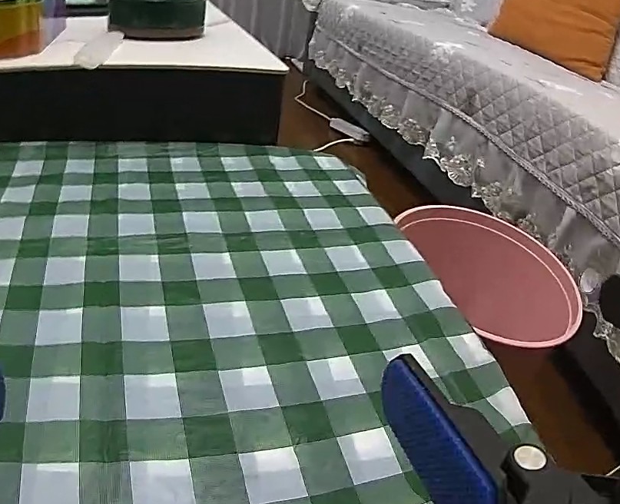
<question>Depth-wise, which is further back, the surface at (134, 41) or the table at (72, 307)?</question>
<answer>the surface at (134, 41)</answer>
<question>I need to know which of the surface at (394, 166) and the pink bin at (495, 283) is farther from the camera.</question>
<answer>the surface at (394, 166)</answer>
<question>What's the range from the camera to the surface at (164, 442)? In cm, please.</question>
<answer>23 cm</answer>
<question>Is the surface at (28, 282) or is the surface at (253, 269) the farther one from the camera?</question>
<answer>the surface at (253, 269)</answer>
